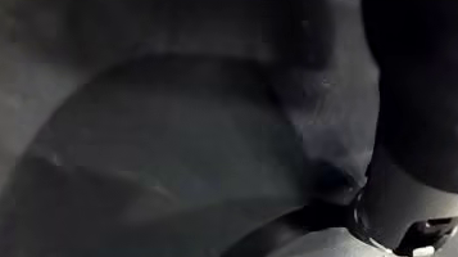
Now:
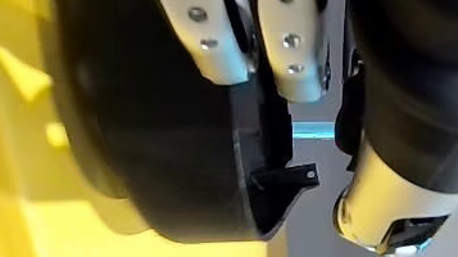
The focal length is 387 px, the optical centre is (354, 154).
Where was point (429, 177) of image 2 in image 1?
on the gripper
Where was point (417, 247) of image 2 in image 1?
on the gripper
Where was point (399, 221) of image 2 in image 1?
on the gripper
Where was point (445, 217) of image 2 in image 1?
on the gripper
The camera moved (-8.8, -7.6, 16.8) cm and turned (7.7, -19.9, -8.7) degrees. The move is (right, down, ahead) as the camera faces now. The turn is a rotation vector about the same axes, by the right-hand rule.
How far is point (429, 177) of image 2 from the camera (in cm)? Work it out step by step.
Match in image 1: it moves with the camera, so can't triangulate
Depth by eye ≈ 7.4 cm
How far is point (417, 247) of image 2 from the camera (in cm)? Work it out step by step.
Match in image 1: it moves with the camera, so can't triangulate
Depth by eye ≈ 10.5 cm
